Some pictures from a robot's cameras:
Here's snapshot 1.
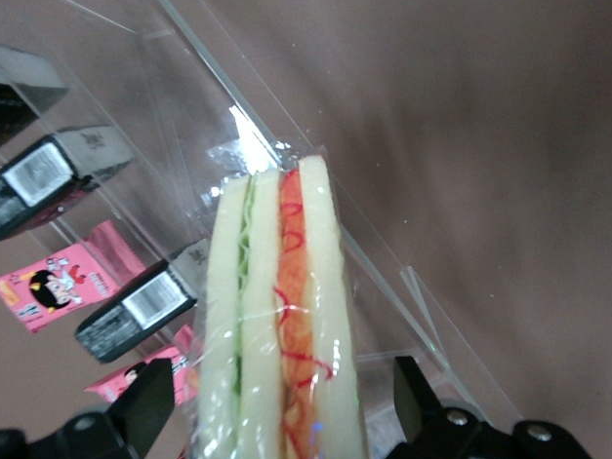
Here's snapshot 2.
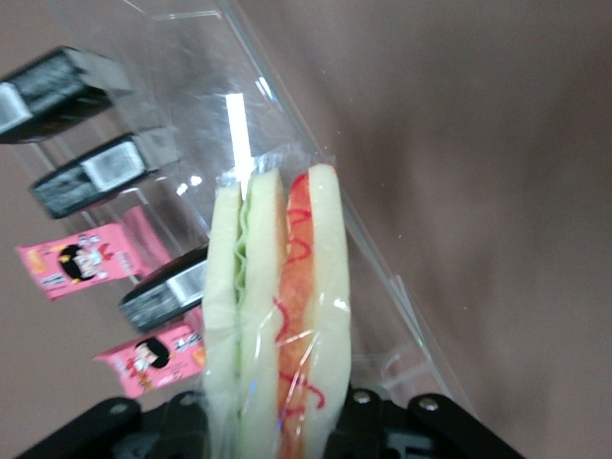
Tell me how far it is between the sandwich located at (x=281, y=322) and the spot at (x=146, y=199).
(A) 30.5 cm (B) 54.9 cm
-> A
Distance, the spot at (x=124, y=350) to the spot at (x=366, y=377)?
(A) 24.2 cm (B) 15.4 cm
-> A
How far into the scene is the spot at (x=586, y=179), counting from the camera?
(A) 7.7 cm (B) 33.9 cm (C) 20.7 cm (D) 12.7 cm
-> B
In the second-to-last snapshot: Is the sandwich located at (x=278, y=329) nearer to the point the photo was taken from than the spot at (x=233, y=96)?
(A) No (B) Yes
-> B
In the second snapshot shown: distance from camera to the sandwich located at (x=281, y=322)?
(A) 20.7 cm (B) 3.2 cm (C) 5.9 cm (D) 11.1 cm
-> D
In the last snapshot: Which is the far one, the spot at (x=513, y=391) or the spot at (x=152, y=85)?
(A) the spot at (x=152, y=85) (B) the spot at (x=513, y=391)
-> B
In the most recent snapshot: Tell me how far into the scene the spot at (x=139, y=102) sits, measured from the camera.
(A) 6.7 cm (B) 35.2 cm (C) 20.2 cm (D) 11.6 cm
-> B
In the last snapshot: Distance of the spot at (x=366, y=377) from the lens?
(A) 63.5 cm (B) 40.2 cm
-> B
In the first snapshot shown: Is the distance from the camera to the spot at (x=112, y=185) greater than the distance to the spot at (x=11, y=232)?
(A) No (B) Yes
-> B
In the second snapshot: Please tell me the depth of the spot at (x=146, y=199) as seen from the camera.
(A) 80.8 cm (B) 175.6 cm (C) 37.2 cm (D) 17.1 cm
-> C
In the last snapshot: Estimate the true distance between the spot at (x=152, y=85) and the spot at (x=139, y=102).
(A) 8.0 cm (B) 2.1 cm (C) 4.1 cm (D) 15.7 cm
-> B
